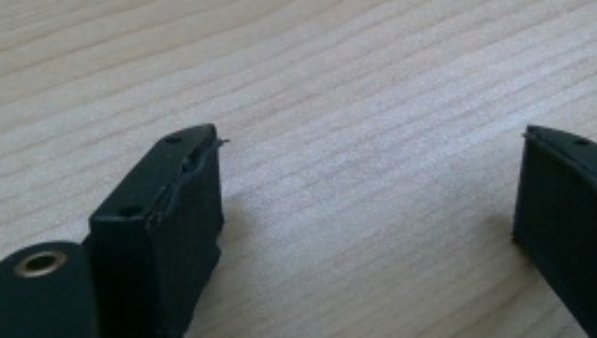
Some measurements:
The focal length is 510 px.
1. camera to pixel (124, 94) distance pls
~12.6 centimeters
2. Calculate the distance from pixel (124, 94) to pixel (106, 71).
~0.9 centimeters
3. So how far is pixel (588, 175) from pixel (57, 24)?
~13.2 centimeters
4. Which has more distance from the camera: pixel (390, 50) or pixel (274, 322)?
Pixel (390, 50)
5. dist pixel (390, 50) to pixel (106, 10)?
~7.8 centimeters
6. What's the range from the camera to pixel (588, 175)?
~7.1 centimeters
